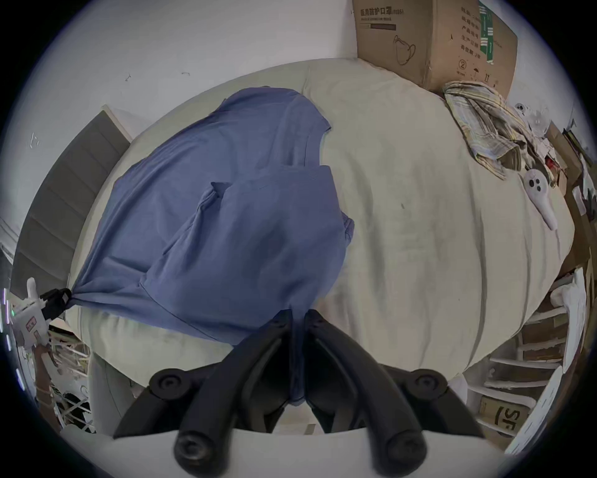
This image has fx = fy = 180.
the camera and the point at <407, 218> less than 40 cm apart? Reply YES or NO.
YES
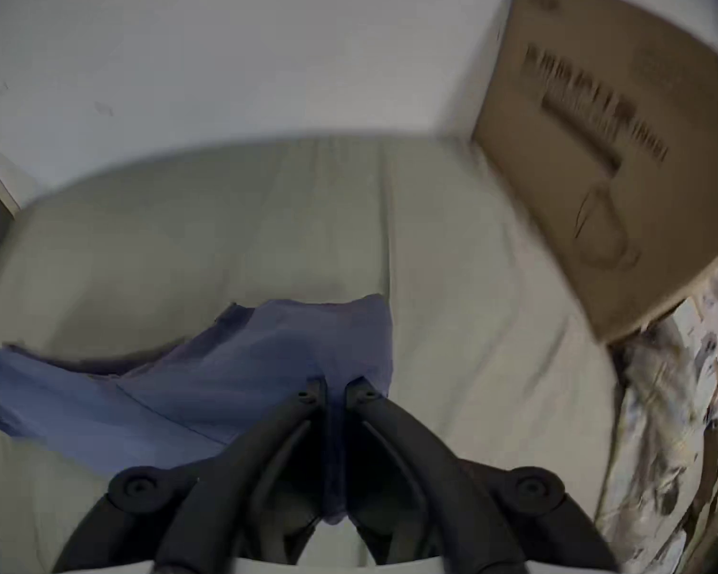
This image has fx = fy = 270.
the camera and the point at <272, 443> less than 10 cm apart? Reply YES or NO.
YES
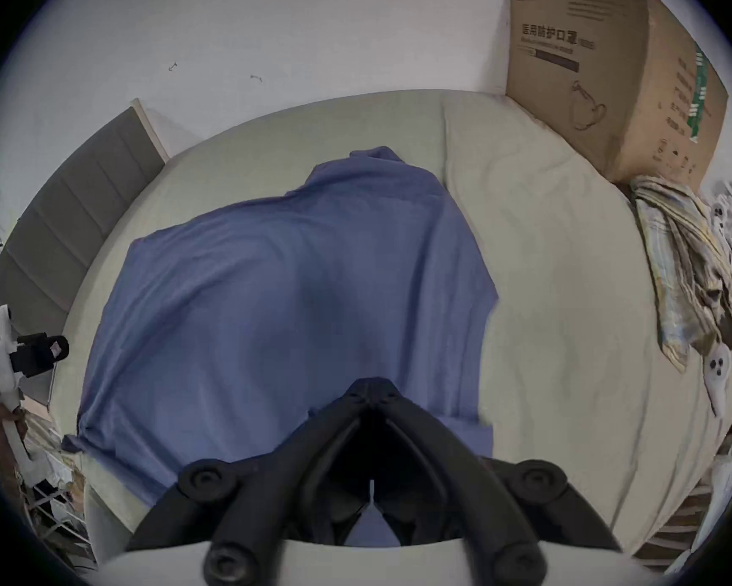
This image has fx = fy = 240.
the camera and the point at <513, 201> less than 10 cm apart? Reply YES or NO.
NO
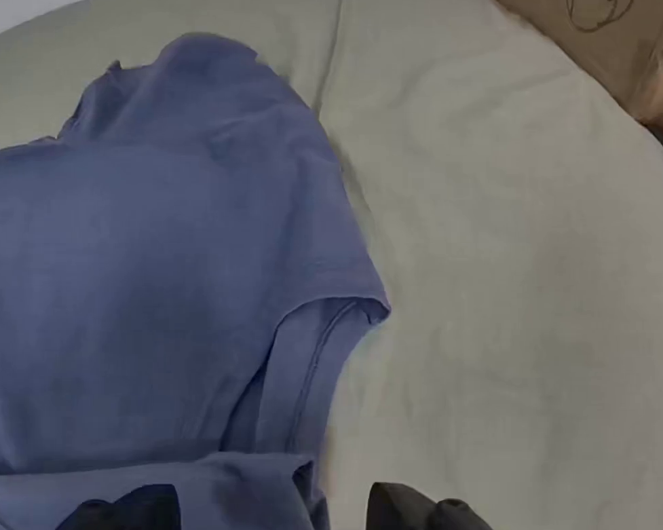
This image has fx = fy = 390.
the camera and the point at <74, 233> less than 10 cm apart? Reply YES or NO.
NO
